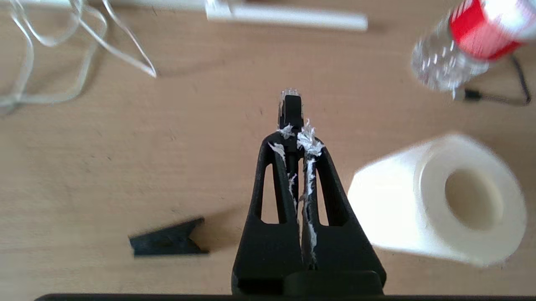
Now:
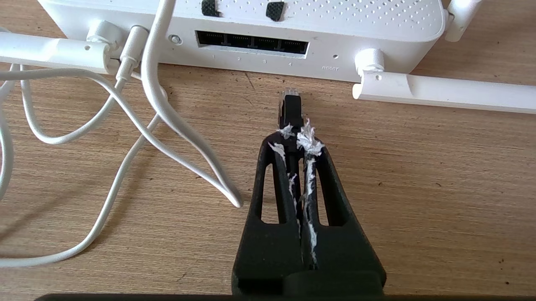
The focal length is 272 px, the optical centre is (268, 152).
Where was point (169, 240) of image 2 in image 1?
[119, 92]
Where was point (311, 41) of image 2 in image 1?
out of view
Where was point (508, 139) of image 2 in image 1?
[297, 48]
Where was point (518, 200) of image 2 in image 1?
[294, 77]
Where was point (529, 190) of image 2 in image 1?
[301, 73]
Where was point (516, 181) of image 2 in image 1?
[296, 68]
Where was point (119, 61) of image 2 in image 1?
[80, 0]
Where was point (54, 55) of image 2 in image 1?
out of view
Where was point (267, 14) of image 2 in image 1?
out of view
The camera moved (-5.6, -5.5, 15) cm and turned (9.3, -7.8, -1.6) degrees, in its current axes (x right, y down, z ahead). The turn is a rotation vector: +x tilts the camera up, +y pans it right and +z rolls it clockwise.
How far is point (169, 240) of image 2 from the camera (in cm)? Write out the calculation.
In image 1: (119, 92)
Lens distortion: small
Corrected for the turn = (119, 92) rotated by (-9.3, 7.8, 1.6) degrees = (168, 136)
Shift in y = 136 − 240 = -104 px
Pixels from centre = 136 − 152 = -16 px
Depth = (focal length × move down − pixels from centre × move ahead) ÷ shift = (272 × (-5.5) − (-16) × 15) ÷ (-104) = (-1496 − (-240)) ÷ (-104) = -1256 ÷ (-104) = 12.1 cm
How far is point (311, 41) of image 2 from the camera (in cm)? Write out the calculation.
In image 1: out of view, so can't triangulate
Depth ≈ 12.9 cm
